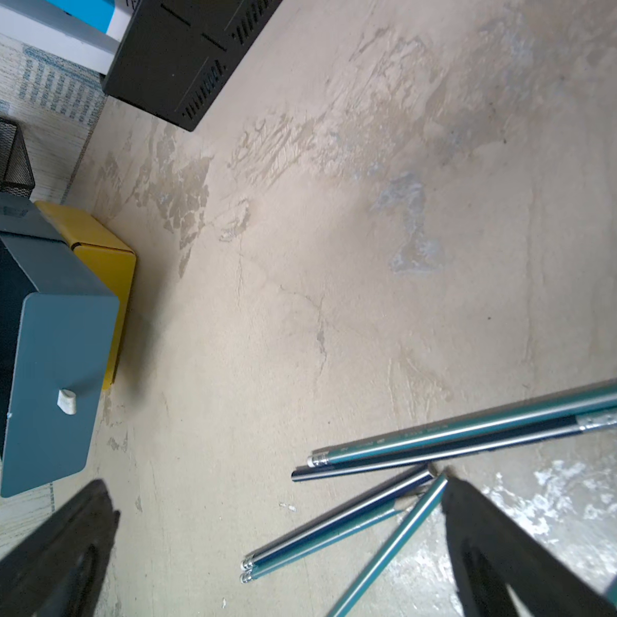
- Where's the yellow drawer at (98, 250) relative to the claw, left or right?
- Left
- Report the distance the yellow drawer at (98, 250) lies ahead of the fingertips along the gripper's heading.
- 12.6 inches
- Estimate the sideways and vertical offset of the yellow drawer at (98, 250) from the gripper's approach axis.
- 8.2 inches left, 1.5 inches down
